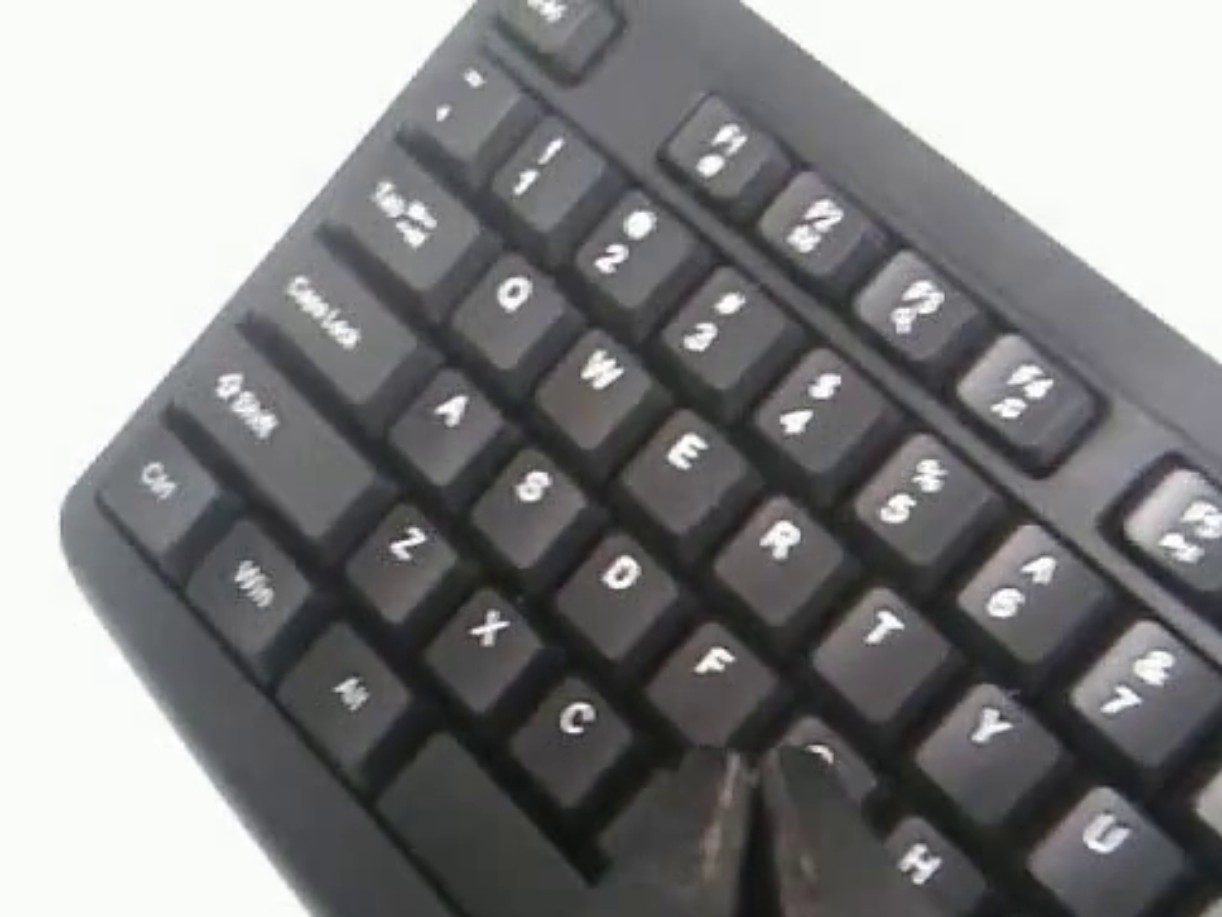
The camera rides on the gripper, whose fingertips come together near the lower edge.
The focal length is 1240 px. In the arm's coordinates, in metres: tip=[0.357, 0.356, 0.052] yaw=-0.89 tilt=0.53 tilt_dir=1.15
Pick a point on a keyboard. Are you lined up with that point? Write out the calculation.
Keyboard: pixel (652, 415)
Spot straight below the gripper: (832, 848)
Error right in the picture ≈ -0.028 m
Error up in the picture ≈ 0.061 m
Picture right, in the arm's axes = (cos(yaw), sin(yaw)) = (cos(-0.89), sin(-0.89)) = (0.629, -0.777)
Picture up, in the arm's axes = (-sin(yaw), cos(yaw)) = (0.777, 0.629)
Move = error right · picture right + error up · picture up = -0.028 · (0.629, -0.777) + 0.061 · (0.777, 0.629) = (0.030, 0.060) m
Target = tip + move = (0.357, 0.356) + (0.030, 0.060) = (0.387, 0.416) m
Distance to move = √(0.030² + 0.060²) = 0.067 m
Lined up (within 0.02 m)? 0.067 ≥ 0.02, so no
